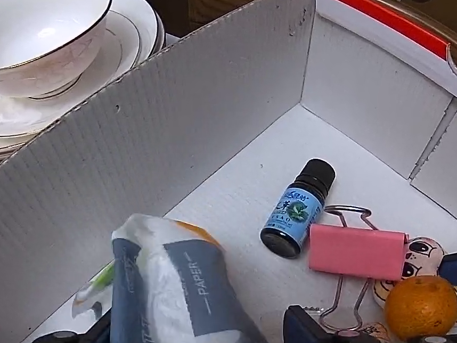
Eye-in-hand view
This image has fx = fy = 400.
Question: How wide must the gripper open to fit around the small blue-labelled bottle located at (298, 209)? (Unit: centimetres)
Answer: Roughly 2.2 cm

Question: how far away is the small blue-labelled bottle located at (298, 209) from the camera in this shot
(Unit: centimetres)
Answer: Roughly 21.3 cm

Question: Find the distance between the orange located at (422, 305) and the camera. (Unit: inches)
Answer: Roughly 6.2 in

